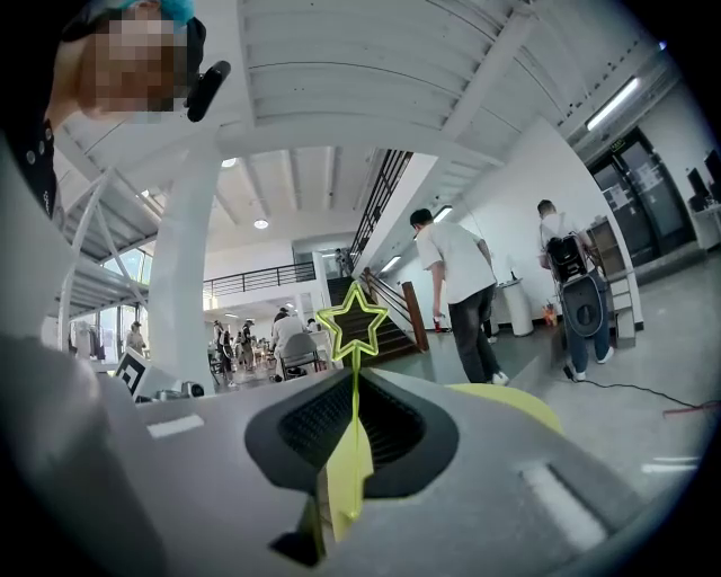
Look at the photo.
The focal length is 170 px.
Input: Depth reading at the surface at column 388, row 232 (m)? Tell me briefly.
Output: That's 3.25 m.
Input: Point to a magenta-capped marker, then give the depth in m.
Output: I don't see a magenta-capped marker.
Input: Tell me the distance from the viewpoint to the surface at column 229, row 282. [m] Tell me briefly.
Output: About 6.04 m from the camera.
Input: What is the distance between the camera and the thin yellow-green star stick at column 356, row 323 (m)? Tell me briefly.
Output: Estimated at 3.57 m.
